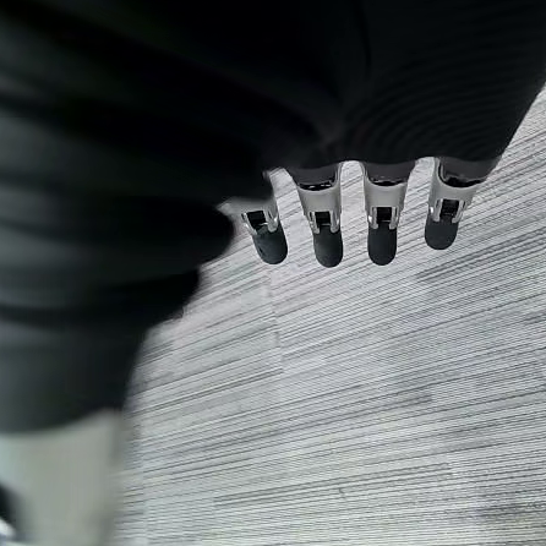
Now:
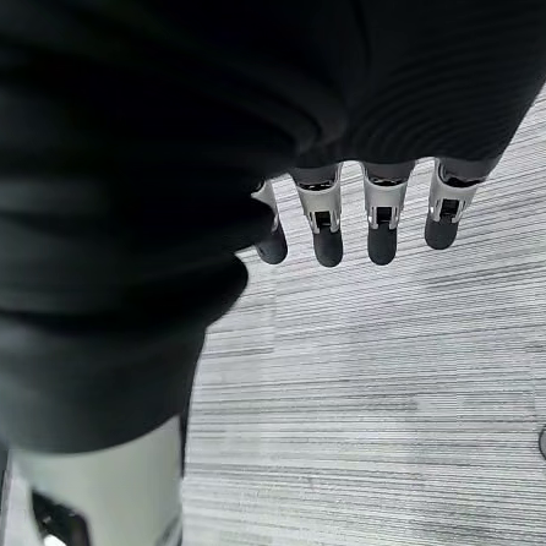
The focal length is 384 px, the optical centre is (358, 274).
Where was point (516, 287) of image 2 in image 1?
[502, 264]
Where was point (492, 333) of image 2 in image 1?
[489, 313]
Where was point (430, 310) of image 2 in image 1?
[426, 302]
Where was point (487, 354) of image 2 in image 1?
[488, 334]
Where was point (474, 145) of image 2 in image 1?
on the gripper
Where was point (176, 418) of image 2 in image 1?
on the gripper
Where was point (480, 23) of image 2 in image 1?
on the gripper
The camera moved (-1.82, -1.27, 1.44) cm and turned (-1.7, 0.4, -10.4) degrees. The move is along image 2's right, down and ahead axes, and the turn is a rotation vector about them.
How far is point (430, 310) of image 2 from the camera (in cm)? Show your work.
Same point in image 1: (426, 302)
Lens distortion: small
With the camera's turn undone = (426, 302) rotated by (1.7, -0.4, 10.4) degrees = (418, 302)
Disparity in x = 418 - 430 = -12 px
Pixels from centre = 418 - 358 = 60 px
Depth = (focal length * move right - pixels from centre * move ahead) / disparity = (384 * (-1.82) - 60 * 1.44) / (-12) = (-698.88 - 86.4) / (-12) = -785.28 / (-12) = 65.4 cm
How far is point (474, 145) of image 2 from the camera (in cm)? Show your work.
Same point in image 1: it moves with the camera, so can't triangulate
Depth ≈ 7.8 cm
